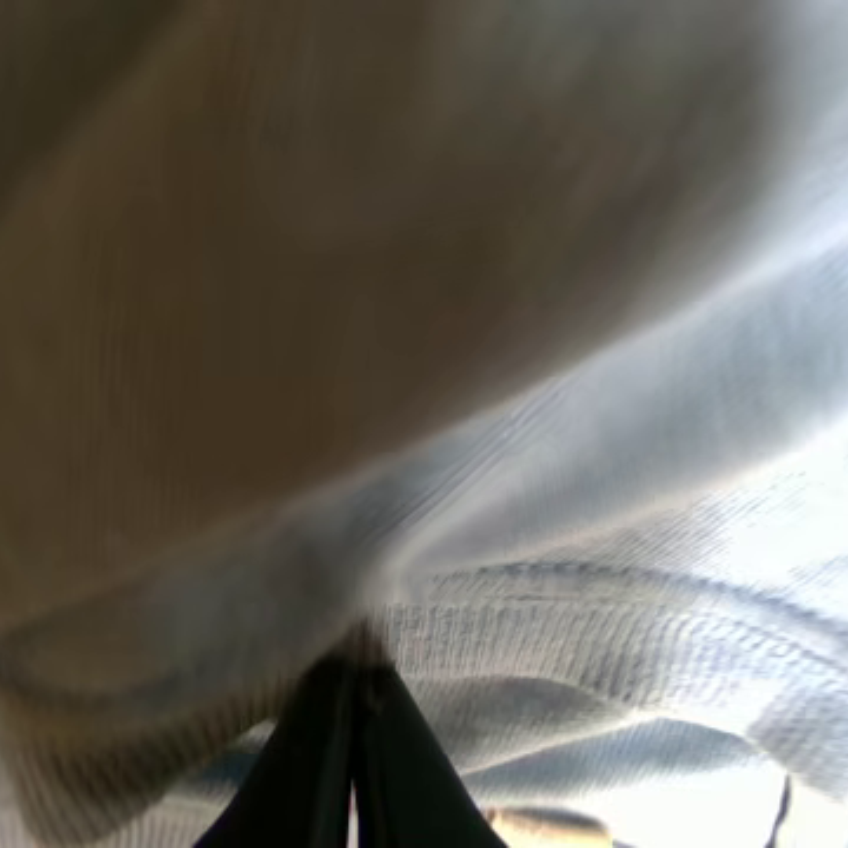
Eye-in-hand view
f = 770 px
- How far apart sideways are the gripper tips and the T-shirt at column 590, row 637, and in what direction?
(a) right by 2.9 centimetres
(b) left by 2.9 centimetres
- (a) right by 2.9 centimetres
